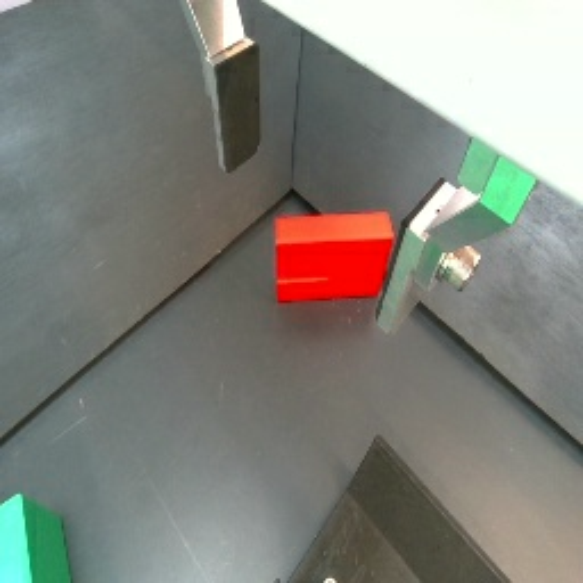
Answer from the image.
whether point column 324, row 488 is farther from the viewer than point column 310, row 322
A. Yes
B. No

B. No

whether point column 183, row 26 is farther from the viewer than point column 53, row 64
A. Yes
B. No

A. Yes

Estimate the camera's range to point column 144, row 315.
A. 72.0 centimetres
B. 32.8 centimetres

B. 32.8 centimetres

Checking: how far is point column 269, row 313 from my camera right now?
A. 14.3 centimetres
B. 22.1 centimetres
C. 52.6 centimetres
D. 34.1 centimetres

D. 34.1 centimetres

